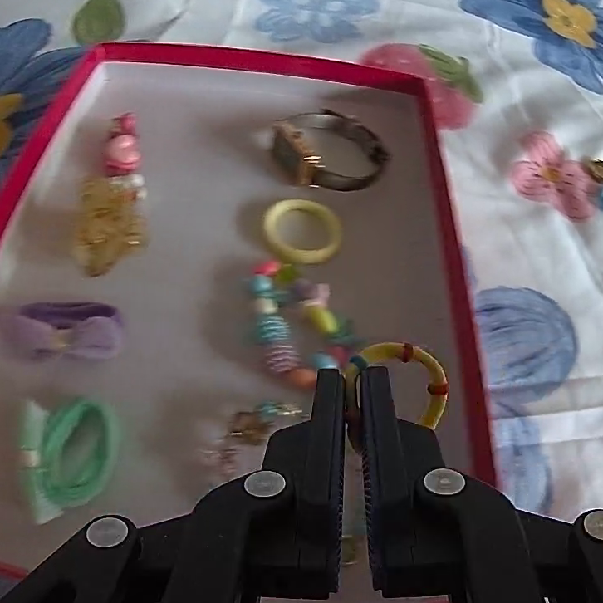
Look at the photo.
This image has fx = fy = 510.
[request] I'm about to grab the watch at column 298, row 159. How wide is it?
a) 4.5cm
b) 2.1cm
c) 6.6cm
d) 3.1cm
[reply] c
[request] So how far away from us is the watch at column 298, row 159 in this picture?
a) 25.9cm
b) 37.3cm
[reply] a
